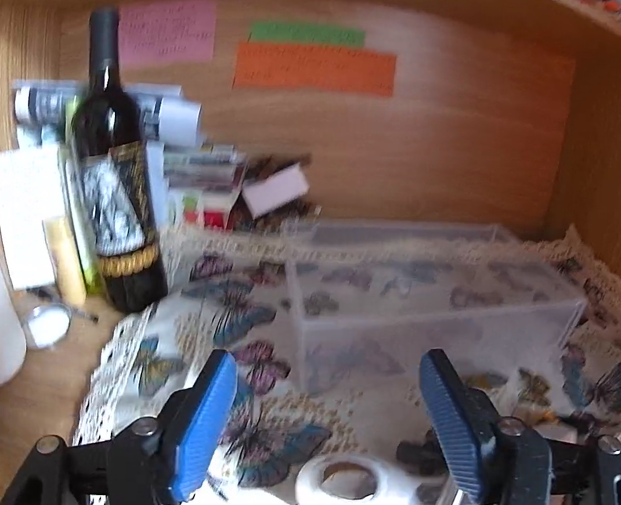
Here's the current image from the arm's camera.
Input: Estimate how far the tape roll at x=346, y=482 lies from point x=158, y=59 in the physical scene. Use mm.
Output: About 480 millimetres, straight-line.
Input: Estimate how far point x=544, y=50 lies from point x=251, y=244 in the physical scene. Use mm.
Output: About 520 millimetres, straight-line.
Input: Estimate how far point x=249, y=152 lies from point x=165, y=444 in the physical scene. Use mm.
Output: About 425 millimetres, straight-line.
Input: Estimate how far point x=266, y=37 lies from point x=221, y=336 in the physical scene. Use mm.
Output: About 351 millimetres, straight-line.
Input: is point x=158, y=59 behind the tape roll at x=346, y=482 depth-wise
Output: Yes.
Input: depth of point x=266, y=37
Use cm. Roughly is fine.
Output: I'd say 38 centimetres.
